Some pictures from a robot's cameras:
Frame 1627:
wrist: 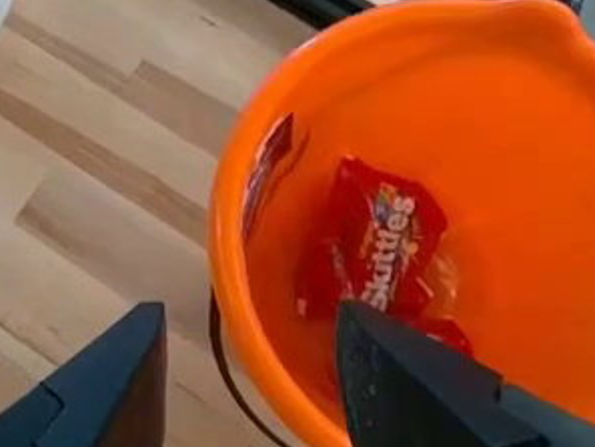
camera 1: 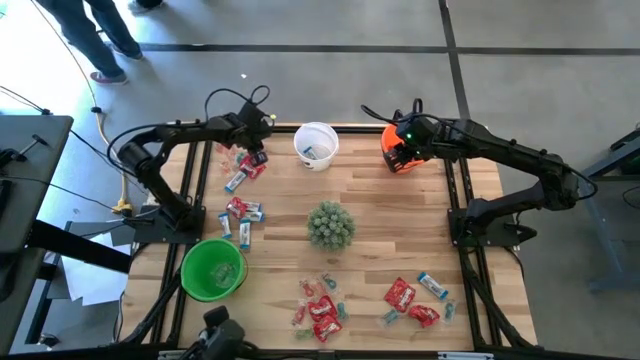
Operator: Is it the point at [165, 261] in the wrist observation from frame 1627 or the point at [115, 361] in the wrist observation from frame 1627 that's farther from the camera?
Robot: point at [165, 261] in the wrist observation from frame 1627
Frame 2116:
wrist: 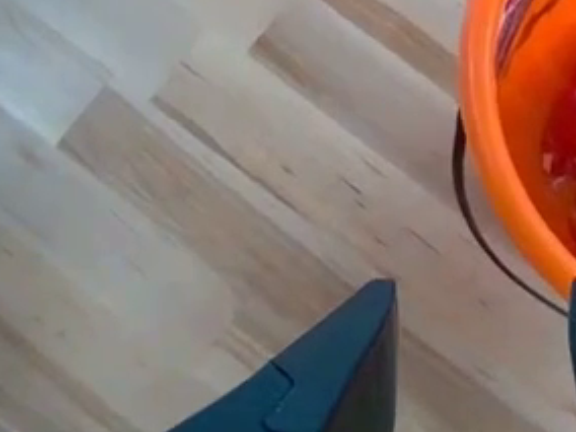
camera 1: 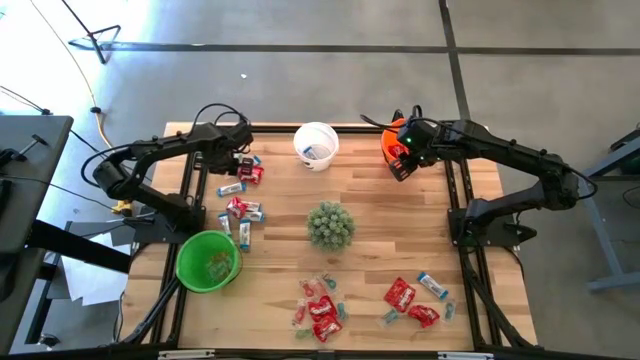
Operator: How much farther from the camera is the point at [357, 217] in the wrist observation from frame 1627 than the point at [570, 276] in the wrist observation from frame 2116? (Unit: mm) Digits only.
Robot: 155
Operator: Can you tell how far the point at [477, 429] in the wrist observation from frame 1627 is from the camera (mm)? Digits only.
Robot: 68
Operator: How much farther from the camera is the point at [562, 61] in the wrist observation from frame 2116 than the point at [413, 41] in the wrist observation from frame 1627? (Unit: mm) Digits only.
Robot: 46
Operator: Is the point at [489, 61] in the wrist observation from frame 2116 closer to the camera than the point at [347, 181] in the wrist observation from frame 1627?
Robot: yes
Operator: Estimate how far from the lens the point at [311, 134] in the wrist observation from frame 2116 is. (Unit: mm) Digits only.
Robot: 322
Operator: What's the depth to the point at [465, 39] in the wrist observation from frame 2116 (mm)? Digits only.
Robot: 180
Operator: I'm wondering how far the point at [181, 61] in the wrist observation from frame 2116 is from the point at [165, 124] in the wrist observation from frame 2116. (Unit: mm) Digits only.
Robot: 32
